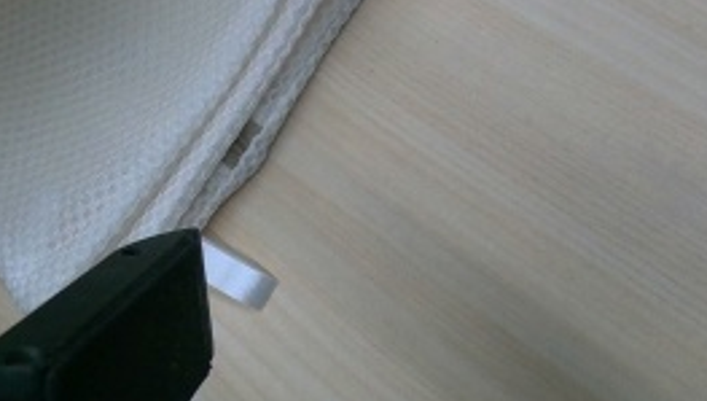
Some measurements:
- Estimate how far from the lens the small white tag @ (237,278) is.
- Approximately 0.184m.
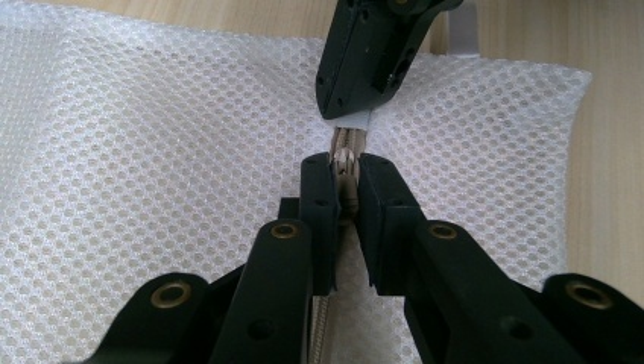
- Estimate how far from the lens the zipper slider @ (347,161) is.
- Approximately 0.107m.
